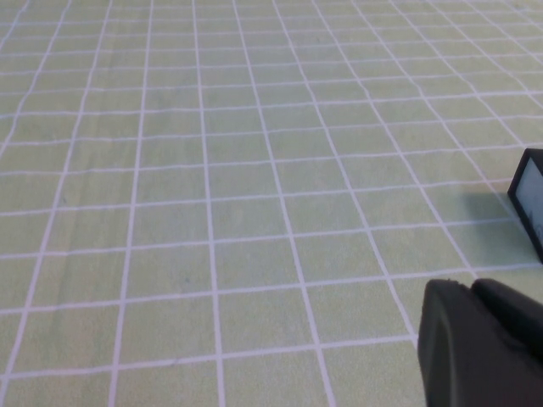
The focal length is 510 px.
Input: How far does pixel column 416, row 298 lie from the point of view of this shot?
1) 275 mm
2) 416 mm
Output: 1)
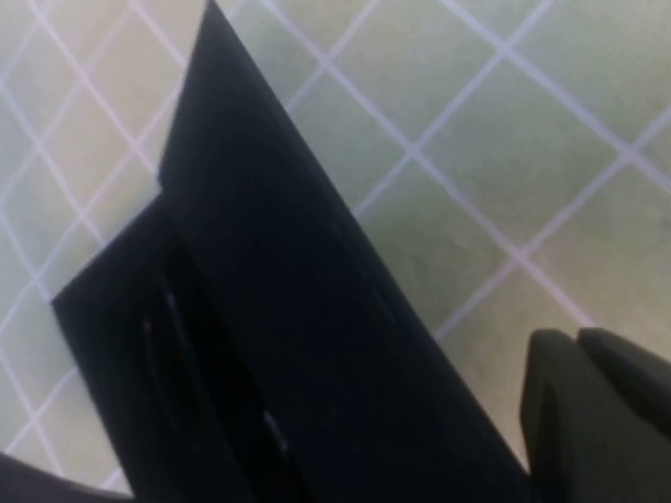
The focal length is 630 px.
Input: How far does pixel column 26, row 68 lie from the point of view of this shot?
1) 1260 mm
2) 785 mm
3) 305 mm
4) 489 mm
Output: 3)
